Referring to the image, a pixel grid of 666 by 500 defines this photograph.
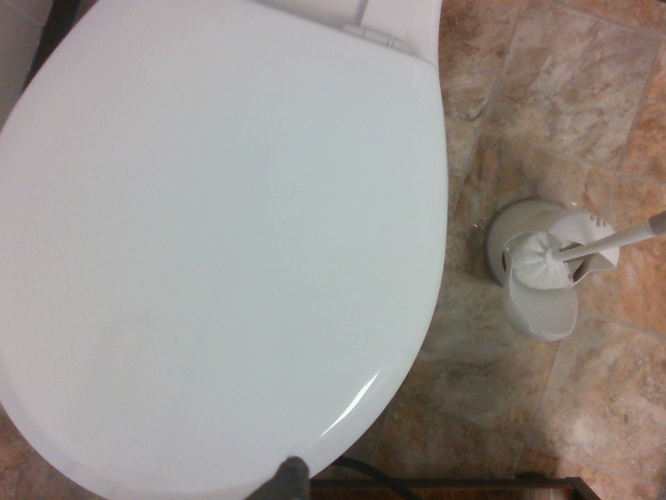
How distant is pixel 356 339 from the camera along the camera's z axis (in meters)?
0.465

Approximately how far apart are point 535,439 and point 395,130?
2.825ft

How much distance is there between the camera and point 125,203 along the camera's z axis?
480 mm

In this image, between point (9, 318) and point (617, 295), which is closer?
point (9, 318)

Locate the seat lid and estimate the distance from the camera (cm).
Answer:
[208, 240], 47.6 cm

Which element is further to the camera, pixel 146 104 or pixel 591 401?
pixel 591 401

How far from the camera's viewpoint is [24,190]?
19.08 inches

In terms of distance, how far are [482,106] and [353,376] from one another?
2.663 ft

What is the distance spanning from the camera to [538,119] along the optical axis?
115.1 centimetres

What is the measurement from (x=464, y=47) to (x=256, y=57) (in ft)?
2.502

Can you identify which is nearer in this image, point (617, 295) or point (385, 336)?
point (385, 336)

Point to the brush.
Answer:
(542,261)

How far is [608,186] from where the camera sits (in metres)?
1.148

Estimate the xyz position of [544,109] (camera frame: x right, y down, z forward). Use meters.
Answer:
(0.381, -0.243, 1.152)

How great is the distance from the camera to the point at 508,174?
3.775 feet

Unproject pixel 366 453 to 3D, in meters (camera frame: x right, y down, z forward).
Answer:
(0.059, 0.381, 1.151)

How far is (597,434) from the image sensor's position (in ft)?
3.762

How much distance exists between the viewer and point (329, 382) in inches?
18.30

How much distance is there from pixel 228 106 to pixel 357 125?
99mm
